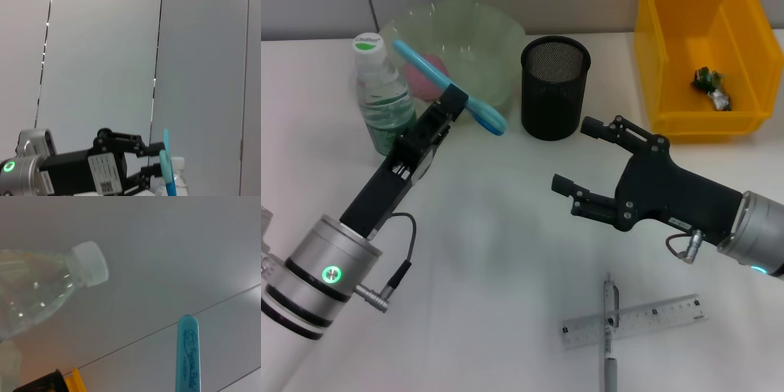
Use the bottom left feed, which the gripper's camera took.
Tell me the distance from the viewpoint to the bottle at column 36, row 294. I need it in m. 0.163
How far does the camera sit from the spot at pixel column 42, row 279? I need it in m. 0.165
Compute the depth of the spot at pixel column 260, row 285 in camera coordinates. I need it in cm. 69.3
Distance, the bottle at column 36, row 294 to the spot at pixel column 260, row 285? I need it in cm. 67.0
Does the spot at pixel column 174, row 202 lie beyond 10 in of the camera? Yes.
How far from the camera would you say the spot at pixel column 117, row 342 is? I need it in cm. 56.2
